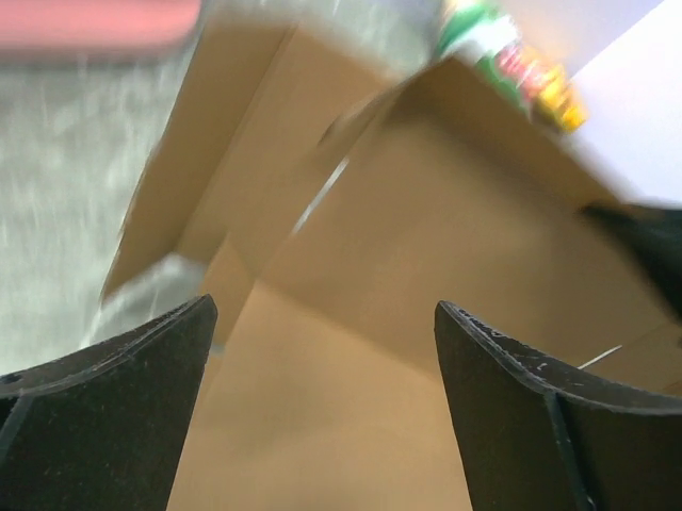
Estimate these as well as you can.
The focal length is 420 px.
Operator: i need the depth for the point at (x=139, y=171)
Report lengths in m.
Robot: 0.303 metres or so.
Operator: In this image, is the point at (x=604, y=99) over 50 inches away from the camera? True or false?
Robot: False
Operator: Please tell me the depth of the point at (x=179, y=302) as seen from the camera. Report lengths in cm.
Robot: The point at (x=179, y=302) sits about 27.9 centimetres away.
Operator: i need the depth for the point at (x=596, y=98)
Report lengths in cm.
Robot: Around 78.4 centimetres.
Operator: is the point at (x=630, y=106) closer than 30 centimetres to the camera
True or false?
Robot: False
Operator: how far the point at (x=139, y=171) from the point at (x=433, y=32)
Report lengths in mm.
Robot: I get 513 millimetres.
